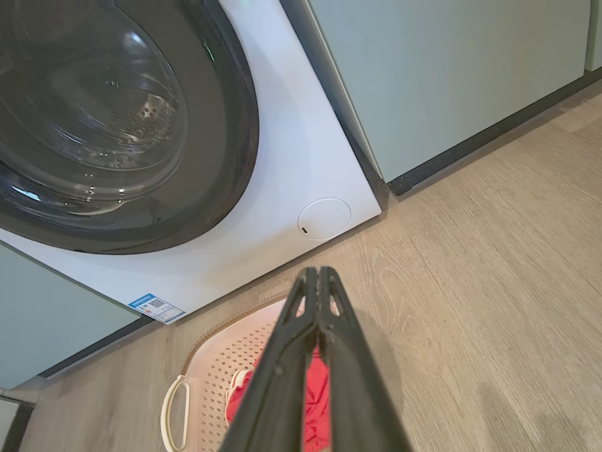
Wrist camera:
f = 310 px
Measured in 3D, the distance from the point at (209, 88) to the point at (597, 341) is 23.6 in.
The actual distance between the point at (559, 272) and the point at (195, 41) is close to 23.2 in.
The Euclidean distance from the point at (206, 392) to the point at (370, 91) measures 21.6 in.
From the lens, the point at (206, 392) is about 19.8 in away.
The depth of the point at (370, 91) is 19.0 in.
From the viewpoint of this photo, the point at (280, 66) is 16.7 in away.
